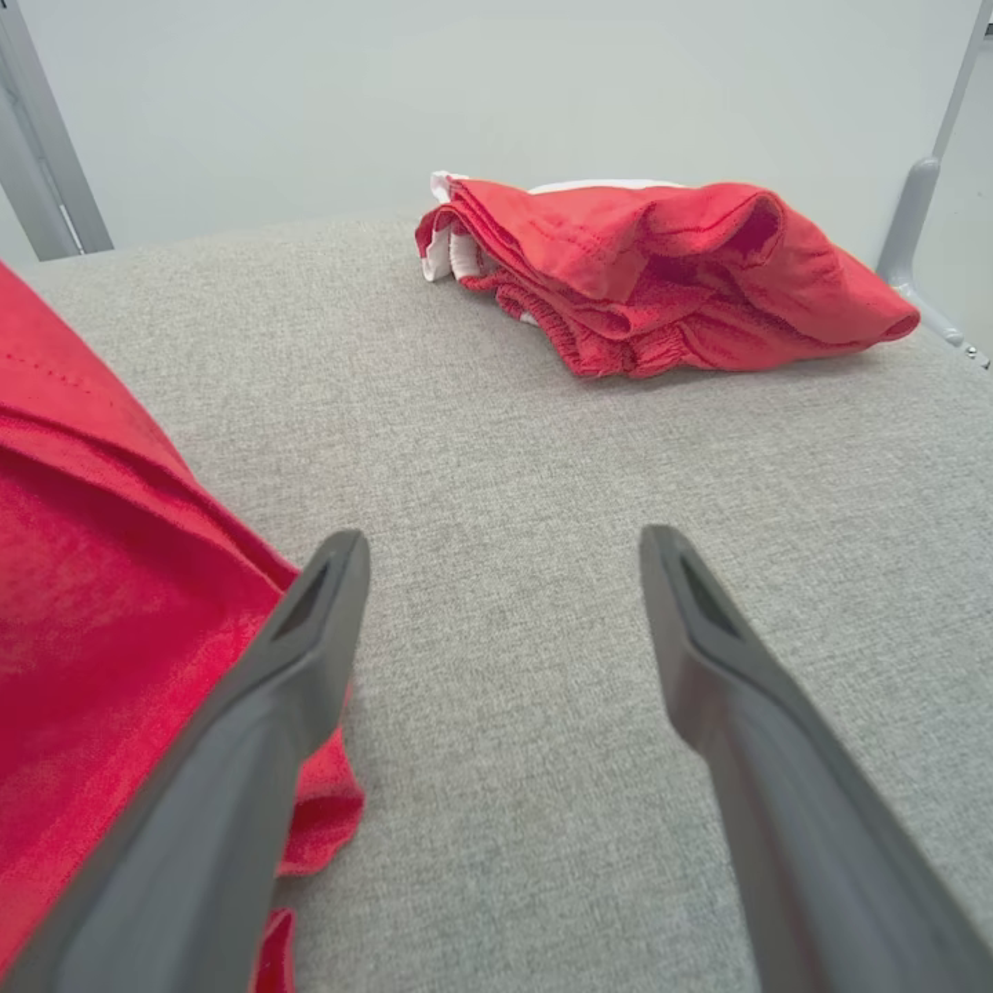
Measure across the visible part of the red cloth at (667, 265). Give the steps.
True size: about 6.2 cm
Endpoints: (665, 370), (669, 188)
Size in the image = sqrt((669 - 665)^2 + (370 - 188)^2) = 182 px
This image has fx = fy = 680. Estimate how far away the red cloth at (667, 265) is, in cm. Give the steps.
Distance = focal length * true size / size in the image = 680 * 6.2 / 182 = 23.2 cm
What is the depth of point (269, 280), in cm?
32.9
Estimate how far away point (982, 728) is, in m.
0.16
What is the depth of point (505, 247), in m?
0.27
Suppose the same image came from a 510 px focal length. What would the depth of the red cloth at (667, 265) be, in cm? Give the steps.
Distance = focal length * true size / size in the image = 510 * 6.2 / 182 = 17.4 cm
